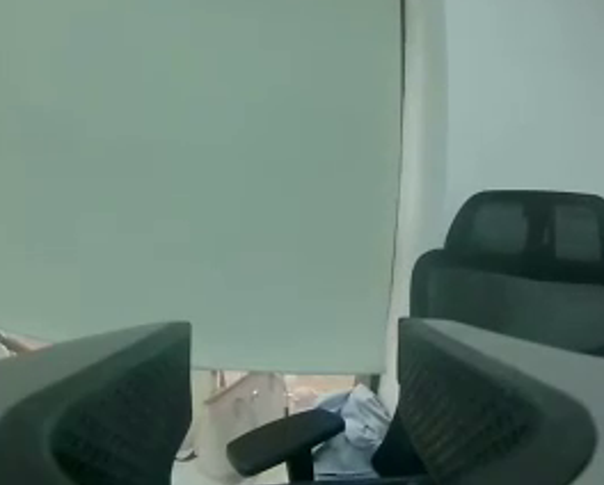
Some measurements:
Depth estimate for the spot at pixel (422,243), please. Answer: About 92.8 centimetres
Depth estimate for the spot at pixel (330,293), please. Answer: About 101.0 centimetres
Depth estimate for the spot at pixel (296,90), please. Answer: About 92.9 centimetres
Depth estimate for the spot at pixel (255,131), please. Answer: About 92.1 centimetres
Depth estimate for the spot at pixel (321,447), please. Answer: About 93.3 centimetres
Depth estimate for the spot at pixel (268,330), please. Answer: About 98.6 centimetres
